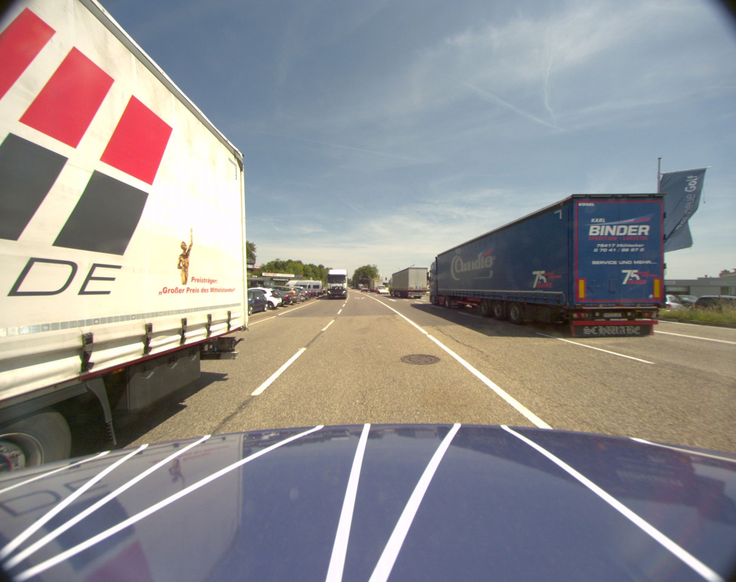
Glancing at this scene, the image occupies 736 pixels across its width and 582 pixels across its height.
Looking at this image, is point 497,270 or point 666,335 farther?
point 497,270

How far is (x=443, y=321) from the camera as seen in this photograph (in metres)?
11.4

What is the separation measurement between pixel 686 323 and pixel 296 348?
13.5 m

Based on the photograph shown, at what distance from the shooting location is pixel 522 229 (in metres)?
9.62

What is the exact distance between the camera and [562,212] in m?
7.67

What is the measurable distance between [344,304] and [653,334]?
2107cm

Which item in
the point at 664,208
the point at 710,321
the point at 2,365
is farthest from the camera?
the point at 710,321

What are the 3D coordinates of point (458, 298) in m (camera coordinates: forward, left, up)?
(17.57, -5.94, -0.48)

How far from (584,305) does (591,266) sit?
109cm

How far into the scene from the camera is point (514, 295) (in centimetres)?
1028

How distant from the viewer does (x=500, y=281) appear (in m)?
11.3

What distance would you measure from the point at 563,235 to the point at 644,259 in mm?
1837

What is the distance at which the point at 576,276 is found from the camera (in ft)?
23.7

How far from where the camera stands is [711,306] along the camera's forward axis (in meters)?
10.3

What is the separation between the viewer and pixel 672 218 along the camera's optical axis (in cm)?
680

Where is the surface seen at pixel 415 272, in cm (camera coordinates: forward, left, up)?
(3411, -608, 231)

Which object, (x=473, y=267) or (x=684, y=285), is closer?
(x=684, y=285)

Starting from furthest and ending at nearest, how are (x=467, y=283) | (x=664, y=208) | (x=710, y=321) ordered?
(x=467, y=283), (x=710, y=321), (x=664, y=208)

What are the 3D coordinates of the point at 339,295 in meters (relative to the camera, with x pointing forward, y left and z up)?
(33.91, 3.76, -0.68)

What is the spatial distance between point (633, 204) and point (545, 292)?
3045mm

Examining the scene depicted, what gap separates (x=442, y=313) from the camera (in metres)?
14.5

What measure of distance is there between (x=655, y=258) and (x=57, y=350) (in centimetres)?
1076

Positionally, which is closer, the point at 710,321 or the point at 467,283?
the point at 710,321
